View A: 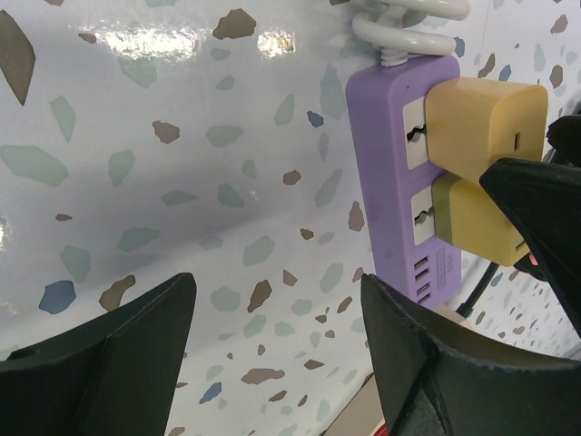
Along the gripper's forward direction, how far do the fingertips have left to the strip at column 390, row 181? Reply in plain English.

Roughly 2.2 inches.

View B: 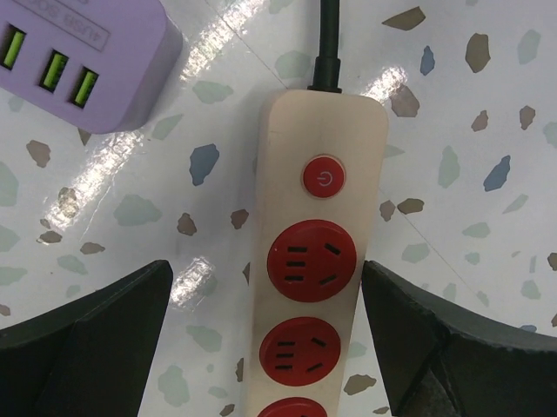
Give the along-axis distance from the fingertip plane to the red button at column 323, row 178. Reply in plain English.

Looks like 0.5 inches.

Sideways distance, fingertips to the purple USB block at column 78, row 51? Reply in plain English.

Close to 2.2 inches left.

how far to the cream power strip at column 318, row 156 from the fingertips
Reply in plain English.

About 2.1 inches from the cream power strip at column 318, row 156.

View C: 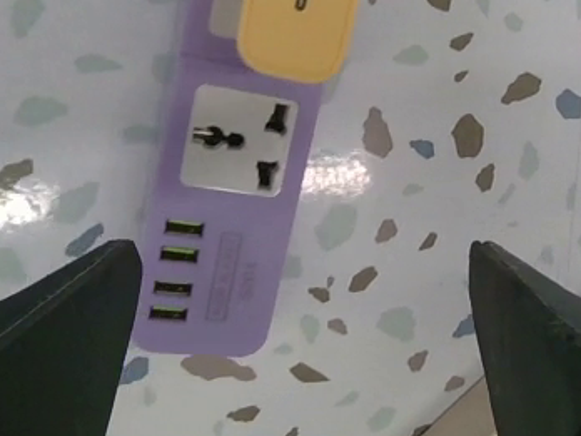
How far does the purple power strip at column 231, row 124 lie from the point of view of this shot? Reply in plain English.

8.3 inches, roughly.

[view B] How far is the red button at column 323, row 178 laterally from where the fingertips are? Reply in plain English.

Close to 0.9 inches right.

